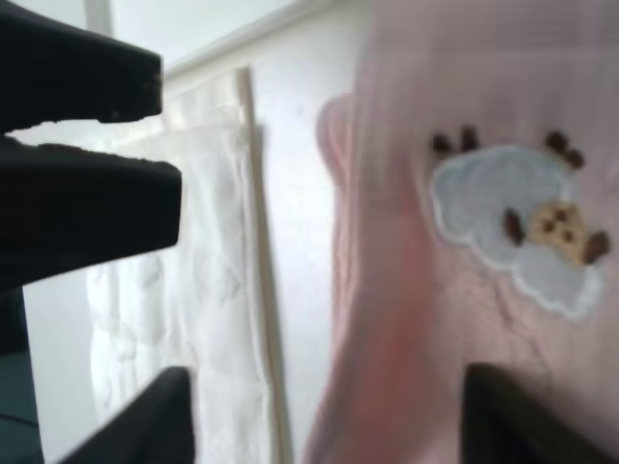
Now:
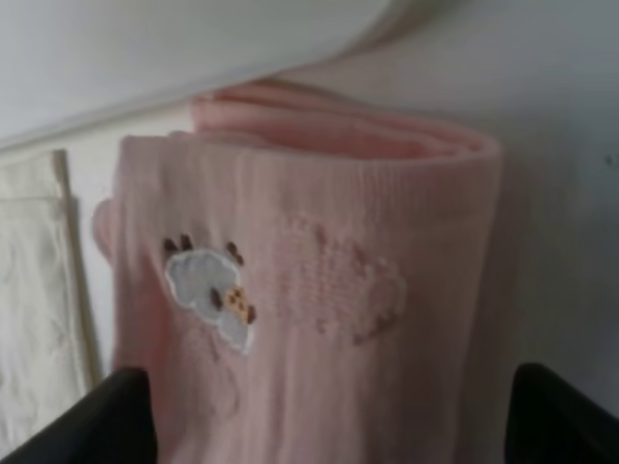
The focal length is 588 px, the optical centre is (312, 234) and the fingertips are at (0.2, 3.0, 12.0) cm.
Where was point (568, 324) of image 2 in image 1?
out of view
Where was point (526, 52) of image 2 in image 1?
out of view
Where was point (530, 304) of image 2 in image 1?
out of view
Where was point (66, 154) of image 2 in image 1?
[251, 71]
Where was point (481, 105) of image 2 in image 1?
out of view
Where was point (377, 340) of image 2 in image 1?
out of view
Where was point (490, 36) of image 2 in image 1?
out of view
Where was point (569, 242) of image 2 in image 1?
out of view
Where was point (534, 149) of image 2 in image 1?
out of view
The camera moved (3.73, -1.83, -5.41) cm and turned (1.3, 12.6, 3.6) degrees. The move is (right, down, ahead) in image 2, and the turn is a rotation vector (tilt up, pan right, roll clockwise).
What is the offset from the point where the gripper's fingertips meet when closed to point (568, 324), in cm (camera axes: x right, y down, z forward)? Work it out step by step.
In image 1: out of view, so can't triangulate
Estimated depth: about 14.9 cm
Right of the camera = (x - centre x) * depth / focal length = (568 - 312) * 14.9 / 588 = 6.5 cm
Down from the camera = (y - centre y) * depth / focal length = (324 - 234) * 14.9 / 588 = 2.3 cm
From the fingertips = (right, down, depth) - fingertips = (6.5, 2.3, 14.9) - (0.2, 3.0, 12.0) = (6.3, -0.7, 2.9) cm
Would closing now pinch that exact spot? no
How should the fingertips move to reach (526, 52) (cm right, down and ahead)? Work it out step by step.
In image 1: out of view, so can't triangulate
Estimated depth: about 14.4 cm
Right of the camera = (x - centre x) * depth / focal length = (526 - 312) * 14.4 / 588 = 5.2 cm
Down from the camera = (y - centre y) * depth / focal length = (52 - 234) * 14.4 / 588 = -4.5 cm
From the fingertips = (right, down, depth) - fingertips = (5.2, -4.5, 14.4) - (0.2, 3.0, 12.0) = (5.0, -7.5, 2.4) cm
Would closing now pinch that exact spot? no
